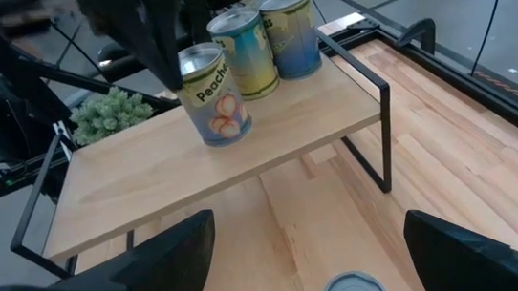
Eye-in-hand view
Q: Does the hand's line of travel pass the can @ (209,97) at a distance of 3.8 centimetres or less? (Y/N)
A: N
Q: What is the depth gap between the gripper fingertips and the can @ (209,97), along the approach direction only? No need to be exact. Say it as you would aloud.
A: twenty-three centimetres
